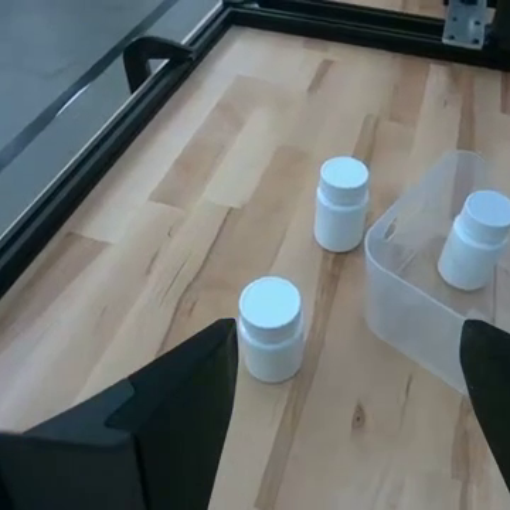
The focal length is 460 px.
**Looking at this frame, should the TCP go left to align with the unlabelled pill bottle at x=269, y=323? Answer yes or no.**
yes

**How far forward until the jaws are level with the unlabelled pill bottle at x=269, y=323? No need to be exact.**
Around 14 cm forward.

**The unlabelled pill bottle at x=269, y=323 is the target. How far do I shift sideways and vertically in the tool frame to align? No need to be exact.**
Move the gripper 3 cm left and 7 cm down.

